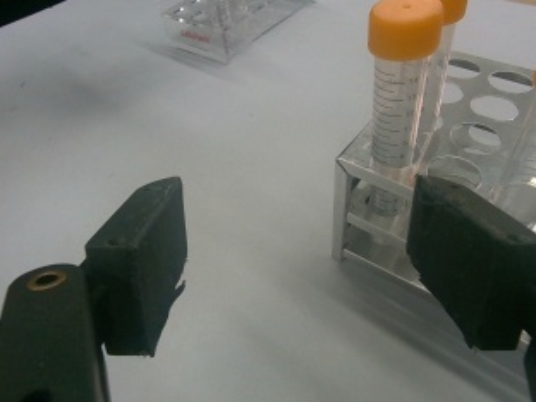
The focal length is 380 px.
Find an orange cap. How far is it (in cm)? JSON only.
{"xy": [406, 21], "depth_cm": 10.2}
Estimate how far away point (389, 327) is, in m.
0.18
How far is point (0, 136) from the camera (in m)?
0.30
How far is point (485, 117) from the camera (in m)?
0.15
